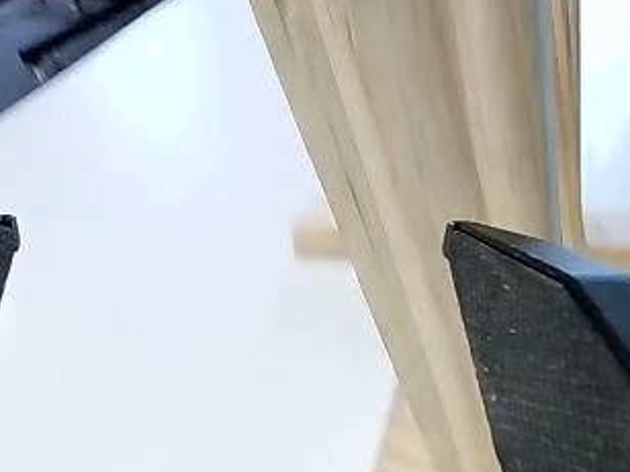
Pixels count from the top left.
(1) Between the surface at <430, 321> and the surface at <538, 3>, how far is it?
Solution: 7.0 centimeters.
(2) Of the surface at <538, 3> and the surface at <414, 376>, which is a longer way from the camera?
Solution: The surface at <414, 376>.
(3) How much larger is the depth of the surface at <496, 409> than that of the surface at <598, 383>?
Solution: 2.4 centimeters.
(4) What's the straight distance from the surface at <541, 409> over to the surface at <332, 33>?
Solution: 7.0 centimeters.
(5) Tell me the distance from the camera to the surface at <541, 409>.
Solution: 7.7 centimeters.
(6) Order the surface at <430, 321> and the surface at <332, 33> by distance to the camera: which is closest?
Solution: The surface at <332, 33>.
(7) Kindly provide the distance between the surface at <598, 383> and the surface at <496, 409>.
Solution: 2.6 centimeters.
